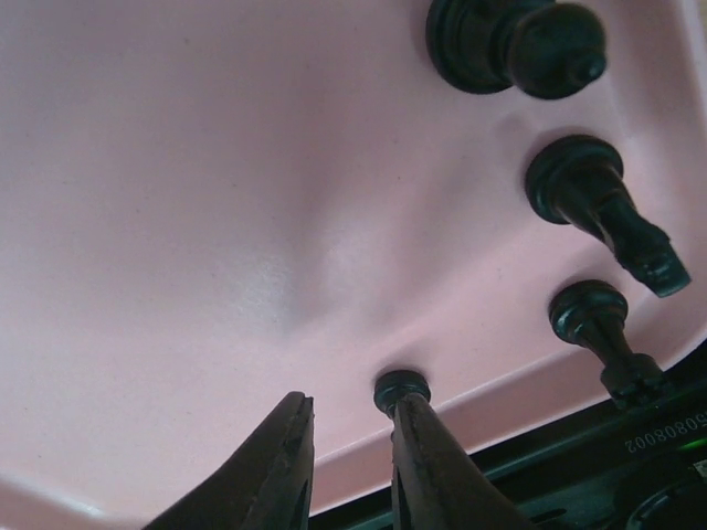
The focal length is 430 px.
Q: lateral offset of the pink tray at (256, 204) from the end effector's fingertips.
Left by 0.021 metres.
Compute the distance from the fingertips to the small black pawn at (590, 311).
0.059 metres.
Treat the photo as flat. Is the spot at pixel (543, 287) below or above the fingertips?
Above.
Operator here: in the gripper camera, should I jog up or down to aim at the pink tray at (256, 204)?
Up.
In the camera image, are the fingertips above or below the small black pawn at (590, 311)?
Below.
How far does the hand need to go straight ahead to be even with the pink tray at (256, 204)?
0.014 metres.
